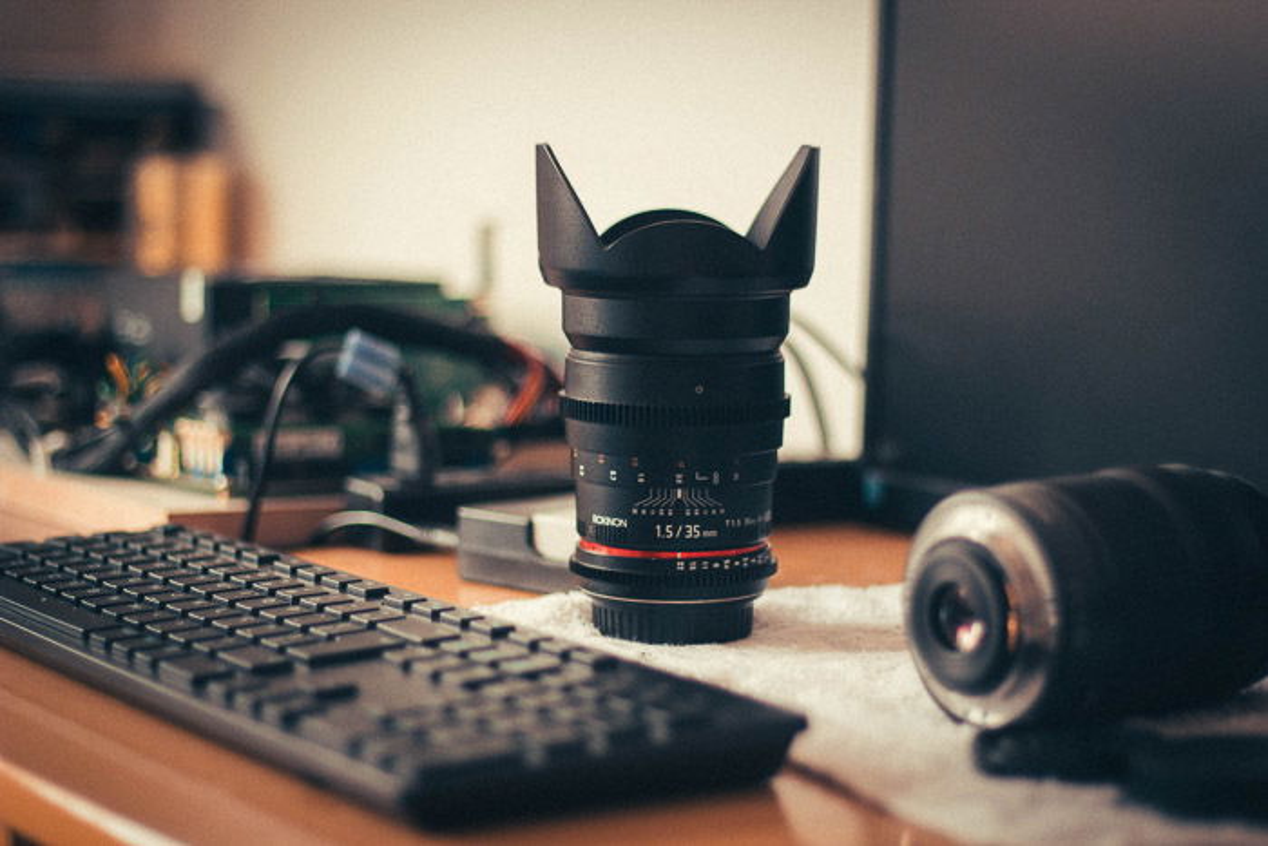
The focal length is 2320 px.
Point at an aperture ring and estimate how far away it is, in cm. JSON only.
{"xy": [671, 413], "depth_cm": 84.5}
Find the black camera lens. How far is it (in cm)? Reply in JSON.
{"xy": [676, 399], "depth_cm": 84.4}
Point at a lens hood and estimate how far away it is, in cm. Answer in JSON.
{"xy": [678, 243], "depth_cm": 82.9}
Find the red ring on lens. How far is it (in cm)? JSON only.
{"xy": [663, 553], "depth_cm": 85.0}
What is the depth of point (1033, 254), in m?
1.024
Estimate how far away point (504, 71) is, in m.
1.584
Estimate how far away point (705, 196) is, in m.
1.356
